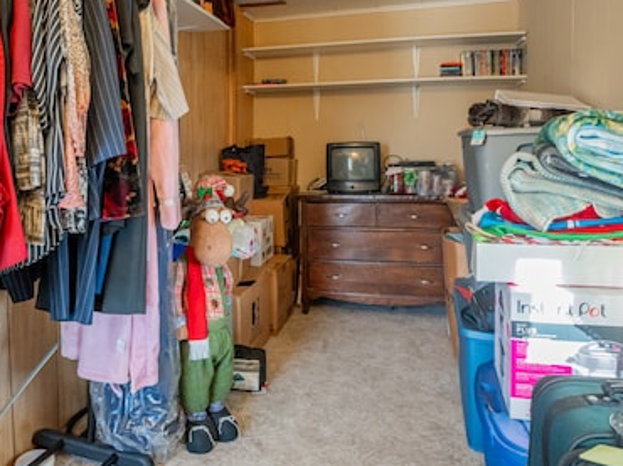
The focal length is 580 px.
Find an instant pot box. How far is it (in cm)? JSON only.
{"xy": [568, 337], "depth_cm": 125.2}
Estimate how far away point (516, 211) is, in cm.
127.7
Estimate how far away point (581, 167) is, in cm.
121.7
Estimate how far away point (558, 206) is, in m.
1.242
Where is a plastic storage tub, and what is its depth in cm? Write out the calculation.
Position in the image: (468, 369)
Opposite edges: (465, 298), (477, 451)
Apparent span = √((477 − 465)² + (451 − 298)²) = 153 px
Actual span ≈ 43.6 cm
Depth = focal length × actual span ÷ apparent span = 580 × 43.6 ÷ 153 = 165.3 cm
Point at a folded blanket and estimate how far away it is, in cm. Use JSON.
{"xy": [576, 236], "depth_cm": 123.7}
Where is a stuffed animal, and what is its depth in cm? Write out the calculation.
Position in the image: (206, 317)
Opposite edges: (206, 451), (209, 175)
Apparent span = √((209 − 206)² + (451 − 175)²) = 276 px
Actual span ≈ 96.5 cm
Depth = focal length × actual span ÷ apparent span = 580 × 96.5 ÷ 276 = 202.8 cm
